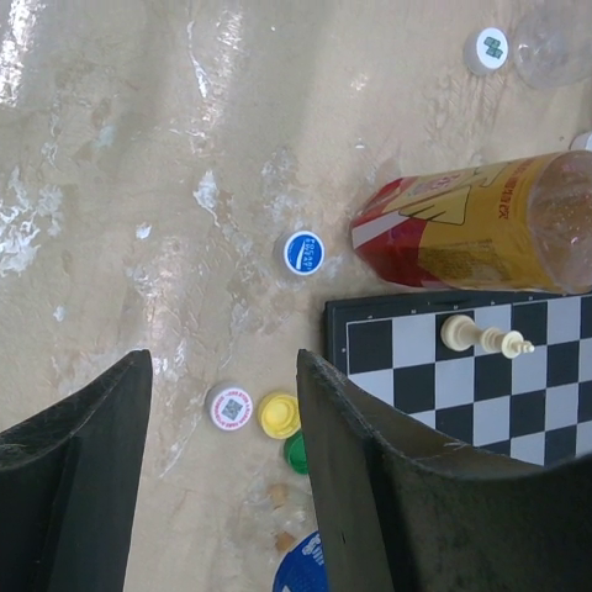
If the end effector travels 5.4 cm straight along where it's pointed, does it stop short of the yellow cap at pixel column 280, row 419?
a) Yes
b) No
a)
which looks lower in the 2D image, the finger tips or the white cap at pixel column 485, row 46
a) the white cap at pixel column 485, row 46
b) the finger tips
b)
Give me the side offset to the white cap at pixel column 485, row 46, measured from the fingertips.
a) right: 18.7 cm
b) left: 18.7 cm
a)
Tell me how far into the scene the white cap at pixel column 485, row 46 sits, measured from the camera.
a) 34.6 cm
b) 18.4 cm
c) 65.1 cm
a)
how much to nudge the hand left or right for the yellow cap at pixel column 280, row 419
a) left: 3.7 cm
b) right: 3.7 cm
b)
